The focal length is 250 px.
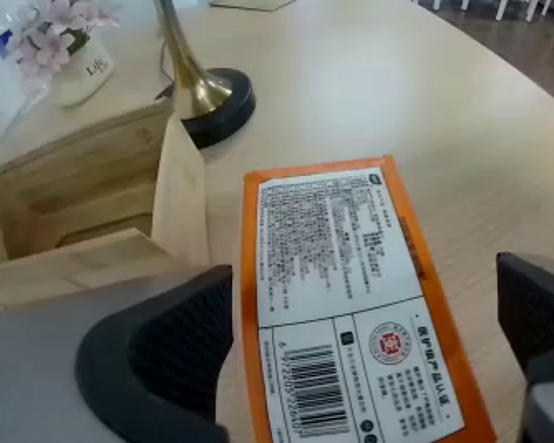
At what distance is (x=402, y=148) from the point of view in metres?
0.21

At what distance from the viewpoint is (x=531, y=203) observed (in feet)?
0.50

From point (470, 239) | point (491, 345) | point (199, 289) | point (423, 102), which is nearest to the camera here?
point (199, 289)

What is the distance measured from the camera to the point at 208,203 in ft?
0.76

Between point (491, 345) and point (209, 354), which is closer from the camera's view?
point (209, 354)

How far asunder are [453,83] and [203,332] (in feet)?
1.20

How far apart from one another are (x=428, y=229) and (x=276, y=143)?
0.540 feet

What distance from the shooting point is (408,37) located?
0.31m

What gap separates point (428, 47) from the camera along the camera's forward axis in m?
0.29

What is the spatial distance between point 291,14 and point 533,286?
59.2 cm

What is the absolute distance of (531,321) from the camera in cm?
6.3

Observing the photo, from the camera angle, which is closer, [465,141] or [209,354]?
[209,354]

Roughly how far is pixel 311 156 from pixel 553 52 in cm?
343.3

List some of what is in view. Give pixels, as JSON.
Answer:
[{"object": "wooden box", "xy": [85, 189]}, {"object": "tissue pack", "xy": [340, 322]}]

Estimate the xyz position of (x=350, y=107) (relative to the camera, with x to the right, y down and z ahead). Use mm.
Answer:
(78, -128, 253)

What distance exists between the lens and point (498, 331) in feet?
0.42

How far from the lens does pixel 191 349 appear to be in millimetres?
94

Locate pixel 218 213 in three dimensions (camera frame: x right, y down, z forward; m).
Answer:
(-0.049, -0.006, 0.223)
